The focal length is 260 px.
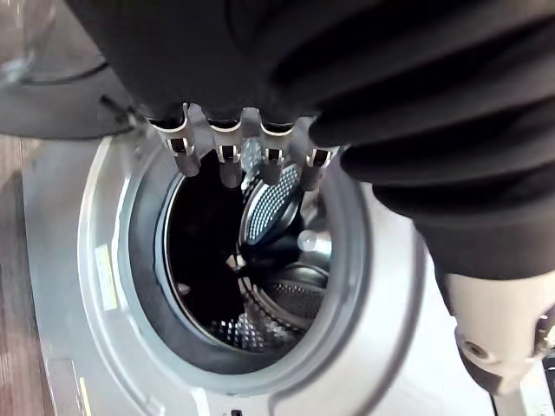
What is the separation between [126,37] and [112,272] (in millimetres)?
400

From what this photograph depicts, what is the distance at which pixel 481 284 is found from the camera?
74 mm

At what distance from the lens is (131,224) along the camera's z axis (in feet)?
1.325

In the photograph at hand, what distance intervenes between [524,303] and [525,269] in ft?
0.048

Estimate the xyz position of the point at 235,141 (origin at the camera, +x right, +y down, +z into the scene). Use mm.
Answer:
(-29, -44, 155)

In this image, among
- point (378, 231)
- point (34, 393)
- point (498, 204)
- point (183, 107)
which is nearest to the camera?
point (498, 204)

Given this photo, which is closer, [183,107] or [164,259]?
[183,107]

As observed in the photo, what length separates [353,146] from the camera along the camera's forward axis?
0.233ft

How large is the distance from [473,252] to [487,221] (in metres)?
0.014

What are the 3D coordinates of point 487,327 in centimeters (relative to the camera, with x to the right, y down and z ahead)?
(6.5, 3.5, 8.4)

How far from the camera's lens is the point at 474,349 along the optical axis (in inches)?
3.69

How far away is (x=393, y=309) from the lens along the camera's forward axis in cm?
22.9

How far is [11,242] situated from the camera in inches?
17.21

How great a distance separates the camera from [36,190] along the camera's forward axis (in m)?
0.458

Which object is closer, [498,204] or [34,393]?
[498,204]

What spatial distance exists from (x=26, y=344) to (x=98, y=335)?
200 millimetres

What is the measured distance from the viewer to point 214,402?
31.6 centimetres

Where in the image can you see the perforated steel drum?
[268,304]
